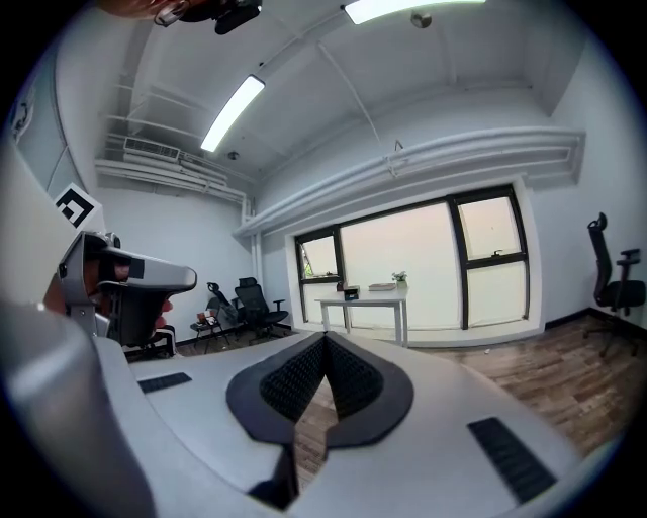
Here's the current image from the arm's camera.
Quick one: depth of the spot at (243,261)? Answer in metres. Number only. 3.014
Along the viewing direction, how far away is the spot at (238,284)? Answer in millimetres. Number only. 2828
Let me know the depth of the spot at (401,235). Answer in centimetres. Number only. 196.6
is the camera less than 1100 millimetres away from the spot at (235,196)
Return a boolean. False
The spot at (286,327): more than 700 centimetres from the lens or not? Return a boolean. False
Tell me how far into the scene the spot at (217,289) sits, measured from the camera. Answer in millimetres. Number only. 2236
